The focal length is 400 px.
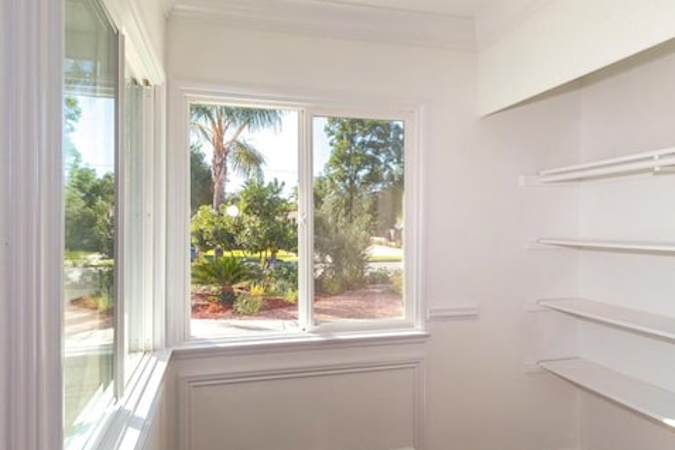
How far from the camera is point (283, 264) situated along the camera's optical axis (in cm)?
214

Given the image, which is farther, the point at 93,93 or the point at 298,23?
the point at 298,23

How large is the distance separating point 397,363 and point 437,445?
0.53 meters

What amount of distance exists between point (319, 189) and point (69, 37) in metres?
1.41

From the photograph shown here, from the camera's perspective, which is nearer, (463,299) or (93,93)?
(93,93)

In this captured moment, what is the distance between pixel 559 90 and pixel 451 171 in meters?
0.85

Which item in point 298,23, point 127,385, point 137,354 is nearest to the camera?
point 127,385

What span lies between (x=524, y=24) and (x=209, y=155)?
169 cm

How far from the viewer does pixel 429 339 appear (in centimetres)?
225

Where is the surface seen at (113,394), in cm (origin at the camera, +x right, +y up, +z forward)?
(-70, -53, 121)

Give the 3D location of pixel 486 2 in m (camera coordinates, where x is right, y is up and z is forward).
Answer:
(0.76, 1.14, 2.10)

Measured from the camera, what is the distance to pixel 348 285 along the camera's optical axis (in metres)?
2.23

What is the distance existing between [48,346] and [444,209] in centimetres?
200

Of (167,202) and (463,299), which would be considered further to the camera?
(463,299)

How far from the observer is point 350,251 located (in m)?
2.24

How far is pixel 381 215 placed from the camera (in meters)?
2.28

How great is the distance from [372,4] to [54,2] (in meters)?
1.75

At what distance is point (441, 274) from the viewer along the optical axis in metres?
2.28

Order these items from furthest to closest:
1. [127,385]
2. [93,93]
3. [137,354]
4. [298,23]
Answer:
[298,23] → [137,354] → [127,385] → [93,93]

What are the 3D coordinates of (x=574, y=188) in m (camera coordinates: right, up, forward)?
(1.43, 0.22, 2.48)

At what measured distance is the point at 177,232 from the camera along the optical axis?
1908mm

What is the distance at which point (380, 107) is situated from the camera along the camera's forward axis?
224 cm

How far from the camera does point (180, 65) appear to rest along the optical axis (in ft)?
6.30
